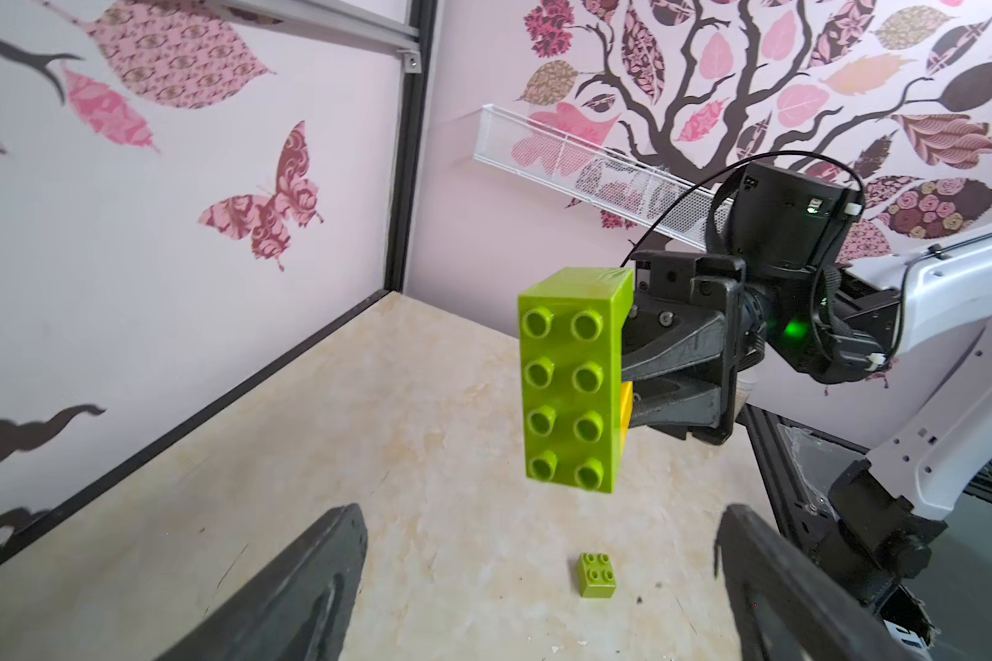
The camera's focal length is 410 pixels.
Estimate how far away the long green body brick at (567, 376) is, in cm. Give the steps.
Physical size ≈ 3.1 cm
Endpoints: (522, 374), (620, 380)
Apparent size = √((620 − 522)² + (380 − 374)²) = 98 px
Distance = focal length × physical size / apparent size = 410 × 3.1 / 98 = 13.0 cm
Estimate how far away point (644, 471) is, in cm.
59.3
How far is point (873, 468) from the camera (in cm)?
47.1
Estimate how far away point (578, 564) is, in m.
0.438
